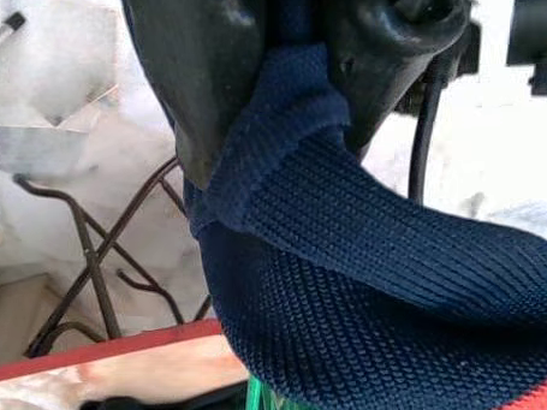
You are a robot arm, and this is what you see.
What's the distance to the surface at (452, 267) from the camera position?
0.058 m
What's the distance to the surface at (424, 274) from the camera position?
0.057 m
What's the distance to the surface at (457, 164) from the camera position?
1.144 m
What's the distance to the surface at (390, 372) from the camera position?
0.056 m
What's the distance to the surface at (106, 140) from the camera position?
1.084 m
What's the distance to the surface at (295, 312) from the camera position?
0.061 m
